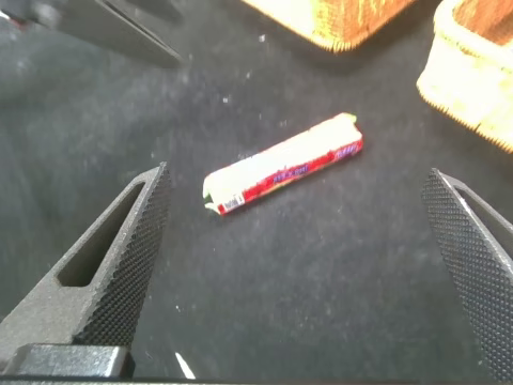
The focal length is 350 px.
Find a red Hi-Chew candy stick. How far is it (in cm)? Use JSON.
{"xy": [329, 142], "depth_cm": 27.2}
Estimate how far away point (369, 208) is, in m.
0.258
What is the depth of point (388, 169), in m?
0.271
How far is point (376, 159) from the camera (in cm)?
27.7
